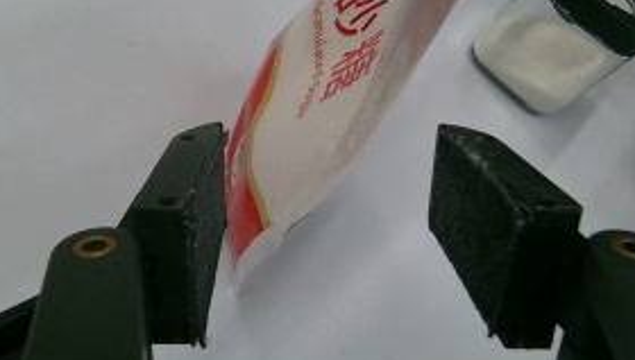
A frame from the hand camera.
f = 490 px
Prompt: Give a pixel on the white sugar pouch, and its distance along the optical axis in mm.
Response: (357, 55), 146 millimeters

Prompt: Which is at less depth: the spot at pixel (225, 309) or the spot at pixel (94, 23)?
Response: The spot at pixel (225, 309).

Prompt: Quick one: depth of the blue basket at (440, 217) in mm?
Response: I don't see the blue basket anywhere in the frame.

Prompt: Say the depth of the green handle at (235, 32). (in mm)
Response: I'd need a view that shows the green handle, and this one doesn't.

